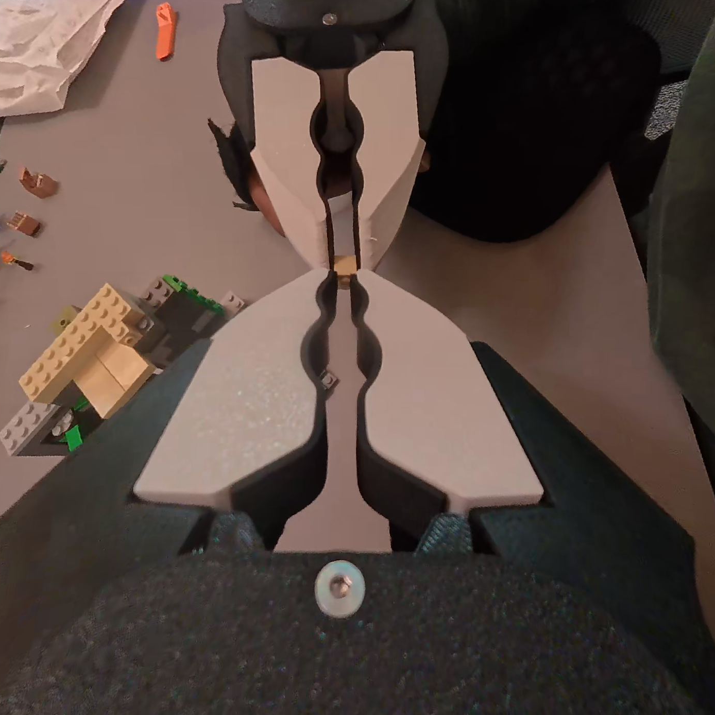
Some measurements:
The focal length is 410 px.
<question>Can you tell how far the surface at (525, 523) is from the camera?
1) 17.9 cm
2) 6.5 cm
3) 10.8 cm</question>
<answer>2</answer>
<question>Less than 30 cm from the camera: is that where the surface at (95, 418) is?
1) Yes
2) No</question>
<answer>1</answer>
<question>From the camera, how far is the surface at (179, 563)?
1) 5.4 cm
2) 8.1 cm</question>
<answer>1</answer>
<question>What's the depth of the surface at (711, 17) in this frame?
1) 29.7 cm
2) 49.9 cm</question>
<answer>1</answer>
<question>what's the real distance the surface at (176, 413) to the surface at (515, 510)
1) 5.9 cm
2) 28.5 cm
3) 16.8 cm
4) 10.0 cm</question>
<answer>1</answer>
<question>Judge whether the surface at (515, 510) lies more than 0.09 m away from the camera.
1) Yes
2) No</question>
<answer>2</answer>
